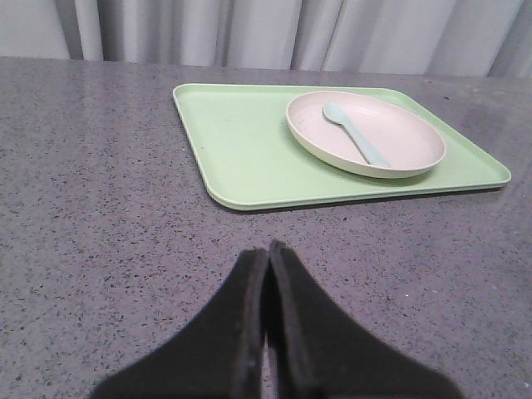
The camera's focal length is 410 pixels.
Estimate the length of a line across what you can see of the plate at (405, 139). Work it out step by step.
Physical size: about 19.2 cm
Edge pixels: (286, 112), (442, 159)
Apparent size = sqrt((442 - 286)^2 + (159 - 112)^2) = 163 px
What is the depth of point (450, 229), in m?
0.405
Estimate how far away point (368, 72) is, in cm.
79.5
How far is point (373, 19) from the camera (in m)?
0.728
